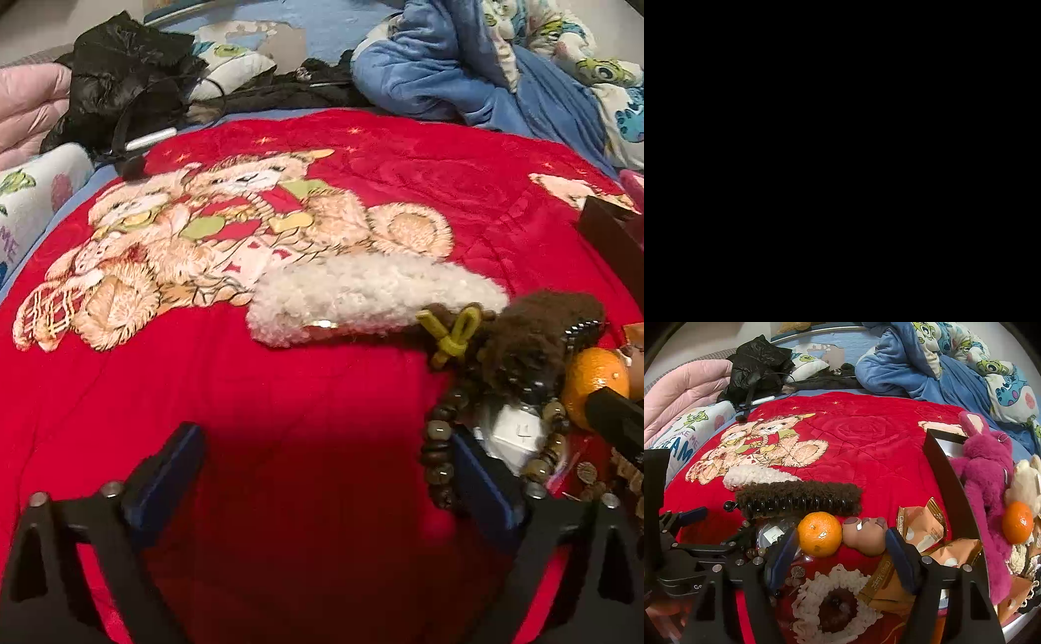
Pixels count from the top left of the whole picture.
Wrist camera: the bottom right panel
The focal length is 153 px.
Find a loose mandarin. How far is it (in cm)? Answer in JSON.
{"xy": [820, 533], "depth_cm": 11.3}
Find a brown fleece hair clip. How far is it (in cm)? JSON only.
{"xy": [798, 497], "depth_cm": 12.8}
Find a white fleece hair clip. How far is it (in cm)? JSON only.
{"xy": [755, 474], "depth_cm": 15.5}
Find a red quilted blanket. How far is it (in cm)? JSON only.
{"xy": [867, 441], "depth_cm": 25.9}
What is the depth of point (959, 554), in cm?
7.7
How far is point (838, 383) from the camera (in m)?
0.683
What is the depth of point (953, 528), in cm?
12.4
